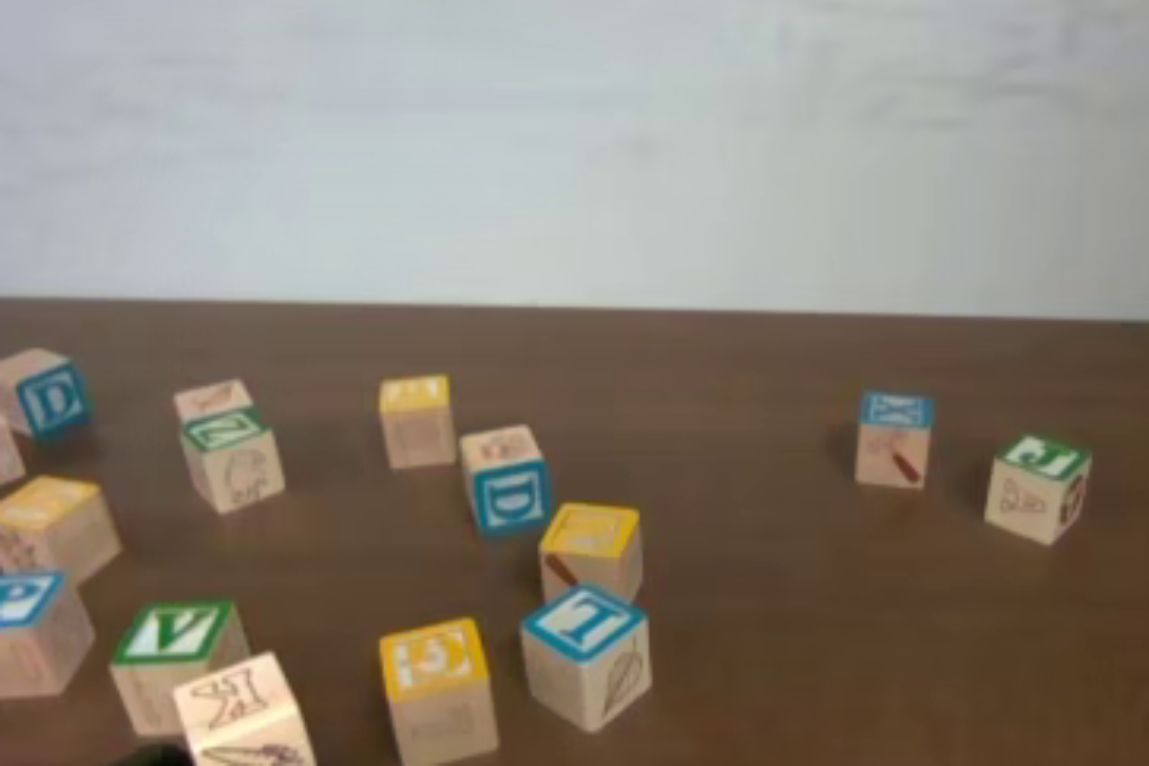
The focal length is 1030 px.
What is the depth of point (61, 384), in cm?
50.9
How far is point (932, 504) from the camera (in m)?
0.449
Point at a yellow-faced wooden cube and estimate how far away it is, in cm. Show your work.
Pixel: (52, 530)
Endpoints: (29, 482), (74, 580)
Apparent size = sqrt((74 - 29)**2 + (580 - 482)**2) = 108 px
Actual size ~ 4.3 cm
Distance from the camera = focal length * actual size / apparent size = 1030 * 4.3 / 108 = 41.0 cm
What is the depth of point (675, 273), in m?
0.634
